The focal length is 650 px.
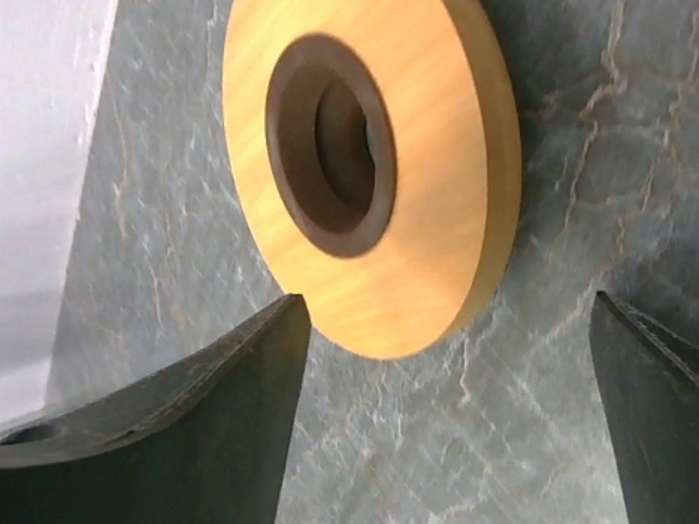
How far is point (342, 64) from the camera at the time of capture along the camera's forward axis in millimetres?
162

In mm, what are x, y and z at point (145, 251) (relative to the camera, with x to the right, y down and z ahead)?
(-120, -7, 414)

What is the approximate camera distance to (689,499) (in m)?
0.09

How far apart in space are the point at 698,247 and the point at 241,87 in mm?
145

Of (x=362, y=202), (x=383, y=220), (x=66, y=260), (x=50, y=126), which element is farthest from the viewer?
(x=66, y=260)

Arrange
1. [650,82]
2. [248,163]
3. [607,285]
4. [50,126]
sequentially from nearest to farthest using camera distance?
[650,82] < [607,285] < [248,163] < [50,126]

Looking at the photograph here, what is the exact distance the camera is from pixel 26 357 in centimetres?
76.4

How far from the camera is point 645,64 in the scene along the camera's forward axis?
12.3 centimetres

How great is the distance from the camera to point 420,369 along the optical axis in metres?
0.21

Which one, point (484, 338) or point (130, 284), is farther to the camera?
point (130, 284)

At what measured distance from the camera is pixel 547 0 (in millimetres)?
138

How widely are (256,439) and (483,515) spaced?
4.56 inches

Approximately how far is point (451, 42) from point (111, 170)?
346 mm

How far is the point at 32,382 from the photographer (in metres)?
0.84

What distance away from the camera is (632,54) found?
4.91 inches

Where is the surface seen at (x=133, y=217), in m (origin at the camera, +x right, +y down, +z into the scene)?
(-0.129, -0.028, 0.418)

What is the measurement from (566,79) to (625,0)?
0.02m

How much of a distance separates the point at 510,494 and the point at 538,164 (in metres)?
0.10

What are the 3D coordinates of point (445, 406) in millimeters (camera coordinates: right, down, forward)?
(31, 47, 207)

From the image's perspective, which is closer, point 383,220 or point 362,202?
point 383,220

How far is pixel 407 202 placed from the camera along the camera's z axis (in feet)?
0.51

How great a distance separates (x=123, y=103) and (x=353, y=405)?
0.23 meters

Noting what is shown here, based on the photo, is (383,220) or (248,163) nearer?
(383,220)
